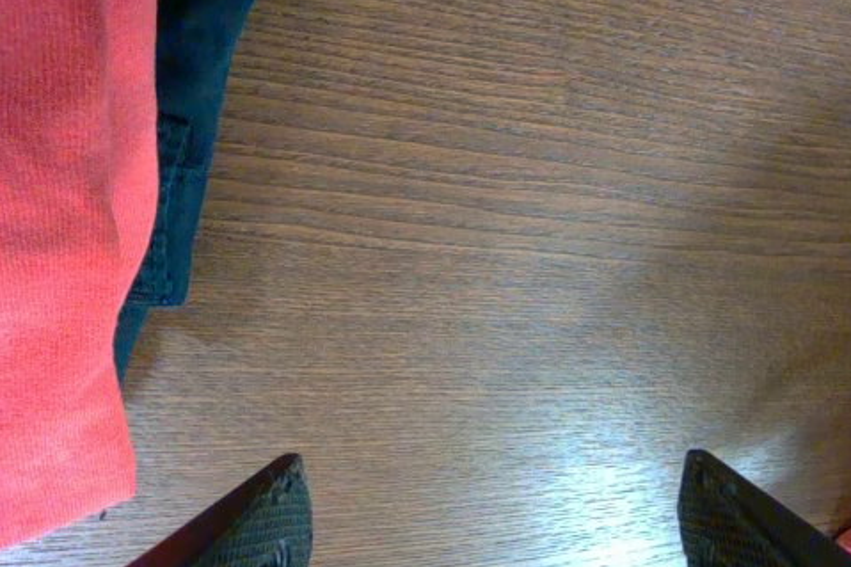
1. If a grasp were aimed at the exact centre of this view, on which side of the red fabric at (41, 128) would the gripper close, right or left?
right
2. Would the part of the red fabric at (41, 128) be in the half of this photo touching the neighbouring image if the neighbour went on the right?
no
